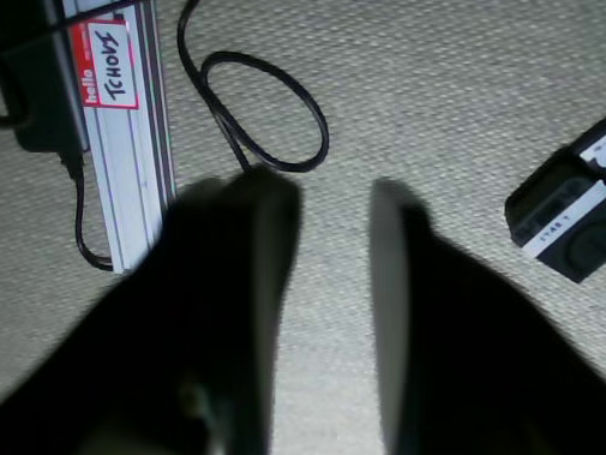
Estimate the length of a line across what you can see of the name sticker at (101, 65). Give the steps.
Physical size ≈ 4.8 cm
Endpoints: (77, 70), (136, 60)
Apparent size = √((136 − 77)² + (70 − 60)²) = 60 px
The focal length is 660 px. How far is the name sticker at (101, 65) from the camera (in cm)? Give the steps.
Distance from the camera = focal length × physical size / apparent size = 660 × 4.8 / 60 = 52.8 cm
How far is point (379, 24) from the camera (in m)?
0.60
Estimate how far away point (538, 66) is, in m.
0.62
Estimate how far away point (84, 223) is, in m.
0.76
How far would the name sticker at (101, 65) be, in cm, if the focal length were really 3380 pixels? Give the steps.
Distance from the camera = focal length × physical size / apparent size = 3380 × 4.8 / 60 = 270.4 cm
